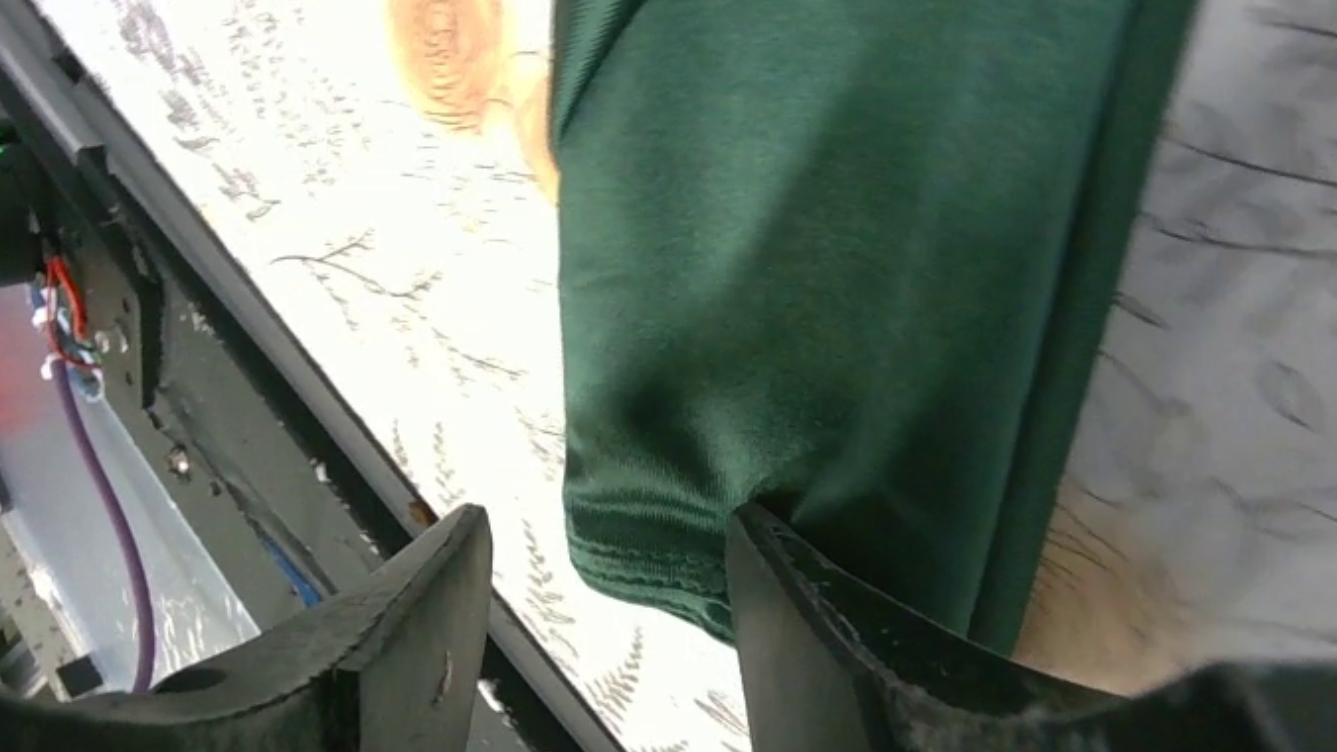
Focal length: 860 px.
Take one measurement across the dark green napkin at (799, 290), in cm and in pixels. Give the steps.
Real size ≈ 8.8 cm
Edge pixels: (560, 290), (1112, 290)
Size in pixels = 1112 - 560 = 552 px
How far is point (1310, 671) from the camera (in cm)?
3.4
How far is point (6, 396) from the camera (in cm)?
57.4
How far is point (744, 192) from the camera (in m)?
0.128
